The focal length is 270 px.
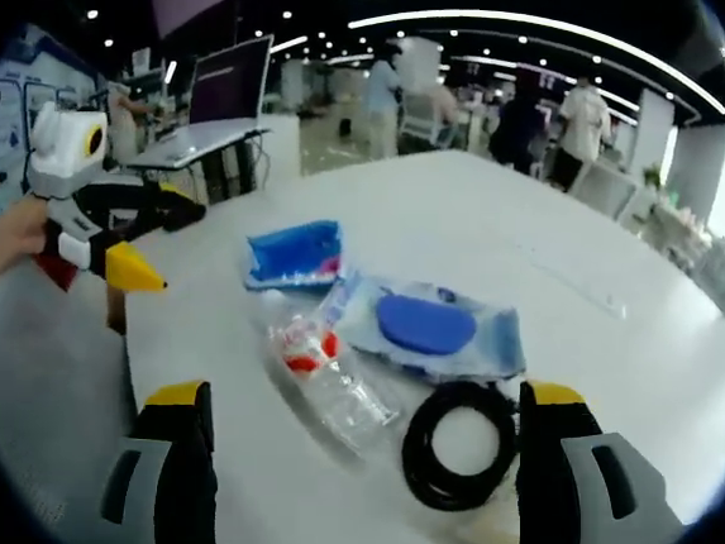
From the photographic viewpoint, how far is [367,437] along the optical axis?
0.19 m

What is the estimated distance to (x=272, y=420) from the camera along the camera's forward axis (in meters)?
0.20

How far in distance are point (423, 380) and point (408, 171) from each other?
622 millimetres

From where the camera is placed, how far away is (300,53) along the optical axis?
3744 mm

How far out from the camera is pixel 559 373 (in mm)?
226

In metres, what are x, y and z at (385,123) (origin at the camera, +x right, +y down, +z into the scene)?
(0.256, -1.679, 2.702)

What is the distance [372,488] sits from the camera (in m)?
0.15

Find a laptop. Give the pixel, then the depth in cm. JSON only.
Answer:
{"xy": [213, 134], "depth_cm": 49.8}

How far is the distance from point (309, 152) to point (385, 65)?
70.86 inches

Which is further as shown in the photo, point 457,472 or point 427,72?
point 427,72

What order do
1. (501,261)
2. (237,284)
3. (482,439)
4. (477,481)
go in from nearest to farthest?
1. (477,481)
2. (482,439)
3. (237,284)
4. (501,261)

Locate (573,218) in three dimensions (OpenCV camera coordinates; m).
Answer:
(0.592, -0.148, 0.571)

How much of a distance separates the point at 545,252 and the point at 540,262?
0.163 ft

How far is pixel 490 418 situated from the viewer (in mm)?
196

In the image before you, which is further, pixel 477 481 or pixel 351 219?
pixel 351 219

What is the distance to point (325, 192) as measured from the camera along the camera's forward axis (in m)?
0.56

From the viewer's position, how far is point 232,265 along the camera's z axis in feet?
1.18

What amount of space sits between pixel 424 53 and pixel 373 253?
17.071ft
